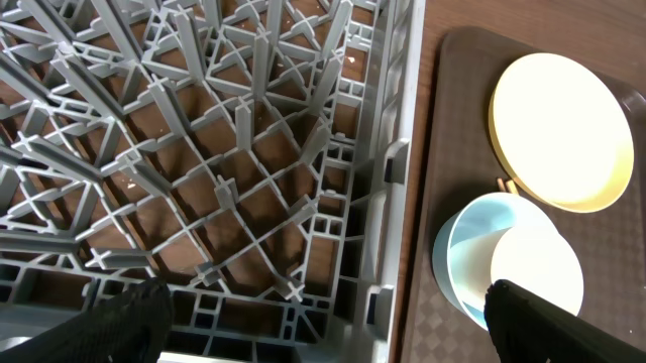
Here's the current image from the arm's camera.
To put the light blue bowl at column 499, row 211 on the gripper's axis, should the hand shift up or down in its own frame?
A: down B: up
A
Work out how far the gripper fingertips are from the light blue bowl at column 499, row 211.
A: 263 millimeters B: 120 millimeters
A
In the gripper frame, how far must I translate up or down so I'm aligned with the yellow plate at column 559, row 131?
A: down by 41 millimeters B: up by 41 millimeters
A
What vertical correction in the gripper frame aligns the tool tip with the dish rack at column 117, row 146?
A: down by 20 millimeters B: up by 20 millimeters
A
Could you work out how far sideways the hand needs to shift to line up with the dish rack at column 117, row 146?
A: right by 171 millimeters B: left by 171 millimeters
B
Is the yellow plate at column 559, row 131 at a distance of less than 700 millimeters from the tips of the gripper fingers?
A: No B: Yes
B
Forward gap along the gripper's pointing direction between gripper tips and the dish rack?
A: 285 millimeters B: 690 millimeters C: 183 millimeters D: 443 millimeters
C
